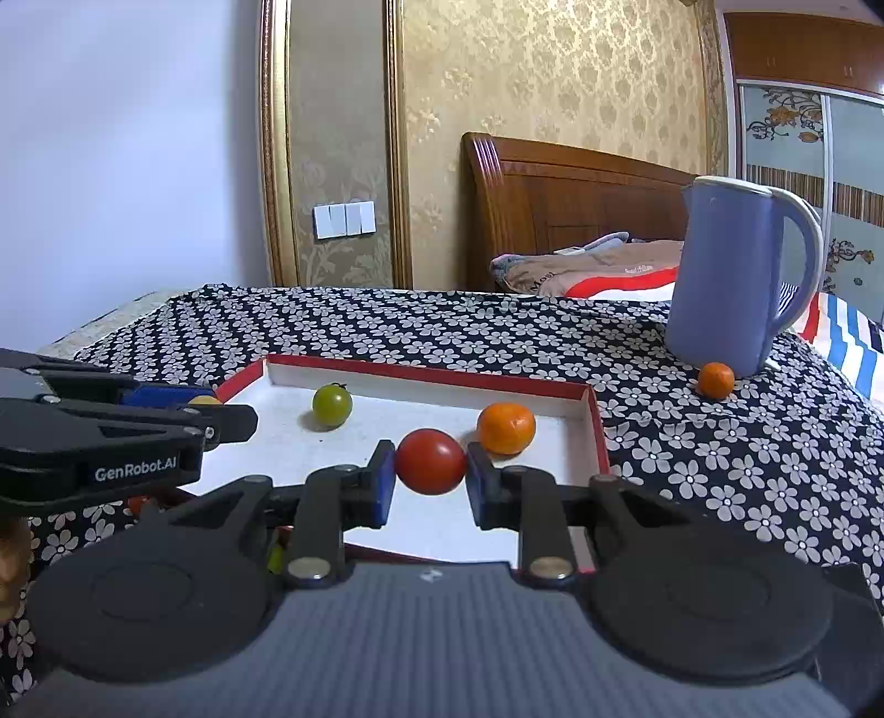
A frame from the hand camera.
<question>I need the orange at column 504, row 427 at the blue jug at column 725, row 317. Do I move it left or right in the picture?
a: right
b: left</question>
<answer>a</answer>
<question>In image coordinates, is the green tomato at column 332, row 402 located right or left of the blue jug at column 725, row 317?
a: left
b: right</question>
<answer>a</answer>
<question>Judging by the image, which way, down or up, should the blue jug at column 725, row 317 go to reach the orange at column 504, row 427?
a: up
b: down</question>
<answer>b</answer>
<question>I'm curious, is the green tomato at column 332, row 402 wider than 20 millimetres?
a: No
b: Yes</question>
<answer>b</answer>
<question>Based on the image, is the orange at column 504, row 427 more than 81 millimetres across?
a: No
b: Yes</question>
<answer>a</answer>
